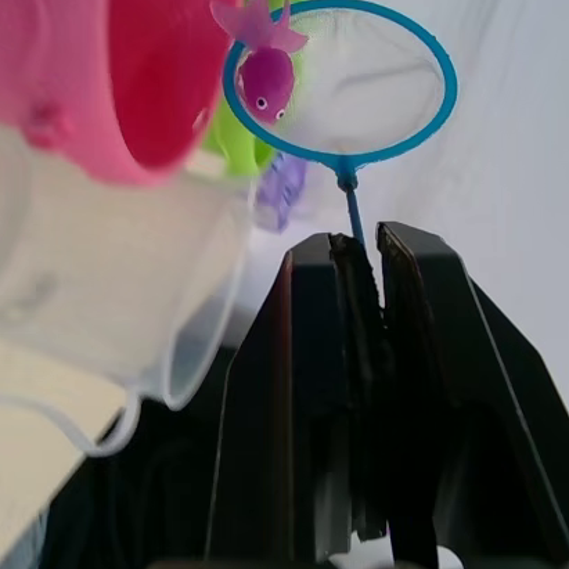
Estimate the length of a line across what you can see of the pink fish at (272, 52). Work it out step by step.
Real size ≈ 2.1 cm
Opposite edges: (242, 63), (306, 41)
Size in the image = sqrt((306 - 242)^2 + (63 - 41)^2) = 68 px
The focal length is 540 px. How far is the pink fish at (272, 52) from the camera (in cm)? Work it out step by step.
Distance = focal length * real size / size in the image = 540 * 2.1 / 68 = 16.7 cm
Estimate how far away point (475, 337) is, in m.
0.064
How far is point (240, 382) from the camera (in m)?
0.067
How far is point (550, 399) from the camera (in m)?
0.063
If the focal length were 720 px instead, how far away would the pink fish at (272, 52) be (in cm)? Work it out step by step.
Distance = focal length * real size / size in the image = 720 * 2.1 / 68 = 22.2 cm
